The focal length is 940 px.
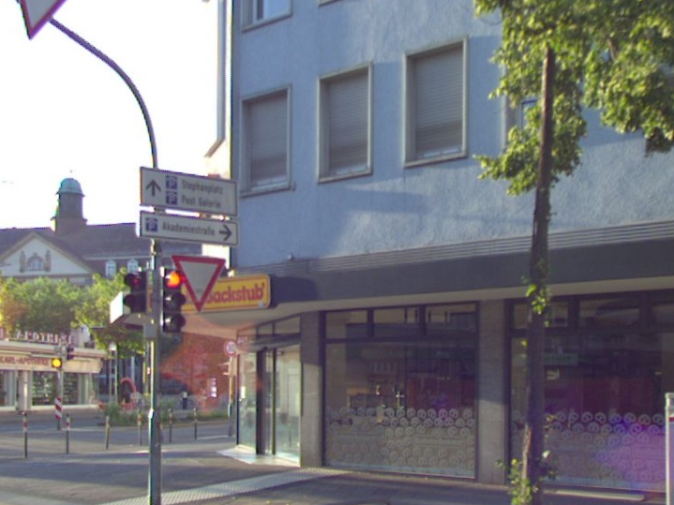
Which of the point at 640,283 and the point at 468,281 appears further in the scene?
the point at 468,281

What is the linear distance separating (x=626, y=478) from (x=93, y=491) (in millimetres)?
7902

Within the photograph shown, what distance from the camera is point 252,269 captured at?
1712 centimetres

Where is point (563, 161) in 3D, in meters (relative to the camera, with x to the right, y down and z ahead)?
(2.55, -0.98, 10.83)

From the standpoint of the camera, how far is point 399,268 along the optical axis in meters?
15.1

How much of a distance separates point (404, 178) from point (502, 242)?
213 centimetres

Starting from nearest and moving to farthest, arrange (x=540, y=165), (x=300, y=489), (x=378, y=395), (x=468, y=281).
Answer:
(x=540, y=165) < (x=468, y=281) < (x=300, y=489) < (x=378, y=395)

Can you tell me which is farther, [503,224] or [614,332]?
[503,224]

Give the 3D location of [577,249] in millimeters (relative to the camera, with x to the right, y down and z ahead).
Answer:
(3374, -17, 13348)

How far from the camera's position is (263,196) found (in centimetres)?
1720

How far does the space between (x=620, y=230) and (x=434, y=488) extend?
444 cm

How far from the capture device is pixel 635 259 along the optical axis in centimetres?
1107

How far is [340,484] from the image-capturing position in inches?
557

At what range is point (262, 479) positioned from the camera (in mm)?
14956

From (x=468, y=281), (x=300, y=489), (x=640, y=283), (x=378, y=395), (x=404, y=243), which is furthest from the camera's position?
(x=378, y=395)

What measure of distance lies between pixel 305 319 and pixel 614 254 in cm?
645

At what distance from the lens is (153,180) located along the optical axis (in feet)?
39.5

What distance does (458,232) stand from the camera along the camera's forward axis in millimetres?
14574

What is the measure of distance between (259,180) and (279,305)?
12.6ft

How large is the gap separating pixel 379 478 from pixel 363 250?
12.0ft

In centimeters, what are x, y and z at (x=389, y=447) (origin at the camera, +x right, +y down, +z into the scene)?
(85, 307, 1499)

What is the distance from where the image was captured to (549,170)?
10.6 meters

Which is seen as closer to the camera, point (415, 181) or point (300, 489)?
point (300, 489)
